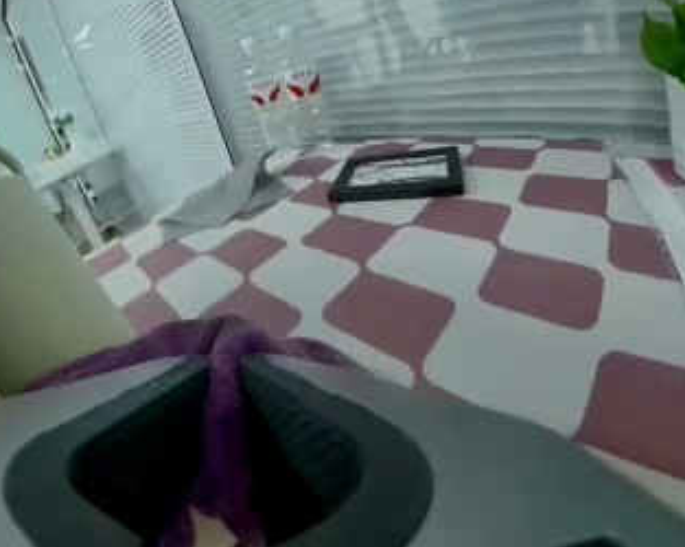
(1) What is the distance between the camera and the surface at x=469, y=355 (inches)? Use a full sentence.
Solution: The z-distance from the camera to the surface at x=469, y=355 is 8.5 in.
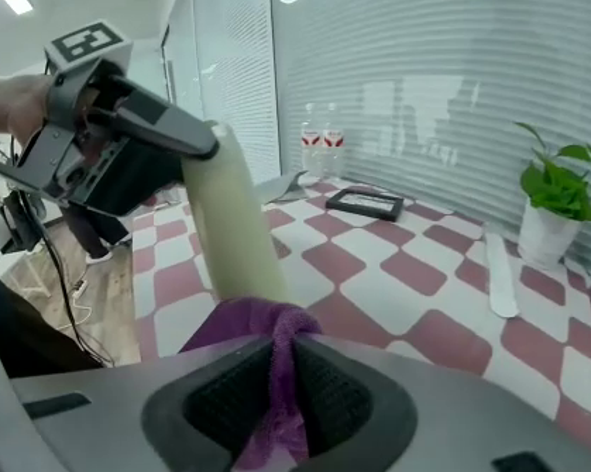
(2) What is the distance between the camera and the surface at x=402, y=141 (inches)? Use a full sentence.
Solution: The z-distance from the camera to the surface at x=402, y=141 is 19.7 in.
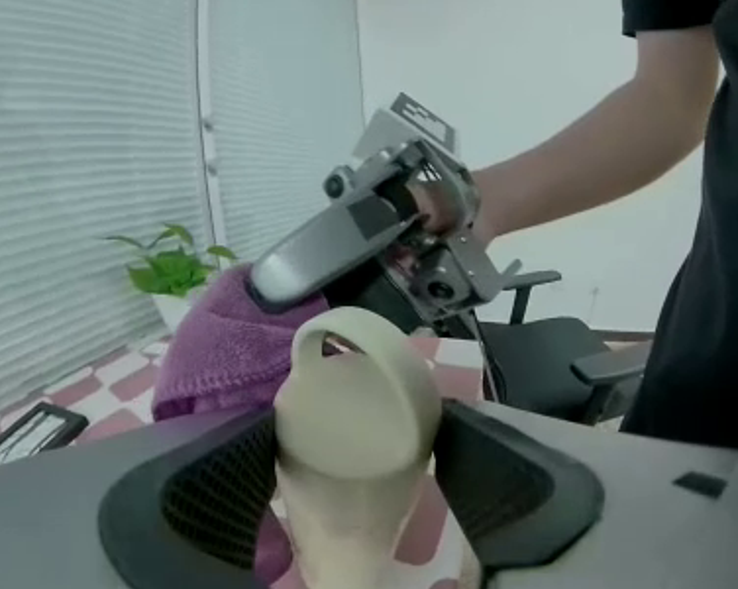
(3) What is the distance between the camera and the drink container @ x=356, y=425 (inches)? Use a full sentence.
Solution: The z-distance from the camera to the drink container @ x=356, y=425 is 4.1 in.
